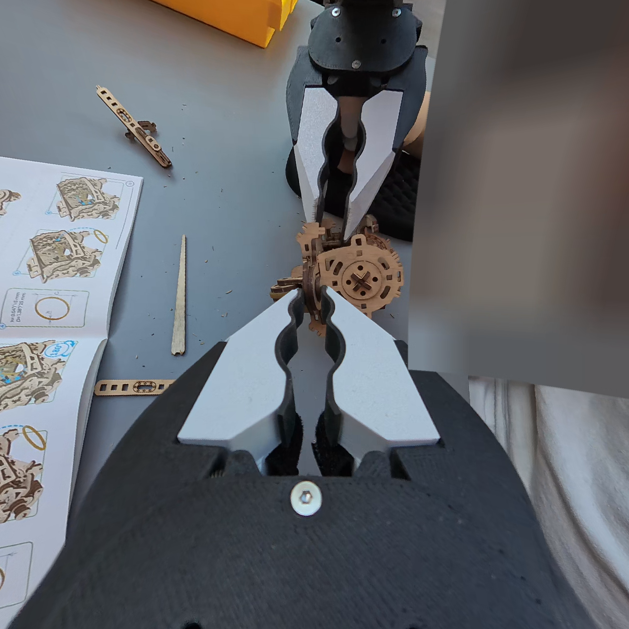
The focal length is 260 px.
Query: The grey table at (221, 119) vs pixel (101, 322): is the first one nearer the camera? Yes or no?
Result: No.
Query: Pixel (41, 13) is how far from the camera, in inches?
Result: Looks like 11.1 inches.
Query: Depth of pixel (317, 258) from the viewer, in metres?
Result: Approximately 0.161 metres.
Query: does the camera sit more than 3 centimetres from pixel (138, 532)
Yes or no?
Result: Yes.
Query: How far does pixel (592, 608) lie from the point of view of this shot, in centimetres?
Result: Approximately 16.7 centimetres.
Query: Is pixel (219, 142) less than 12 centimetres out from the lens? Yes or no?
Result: No.
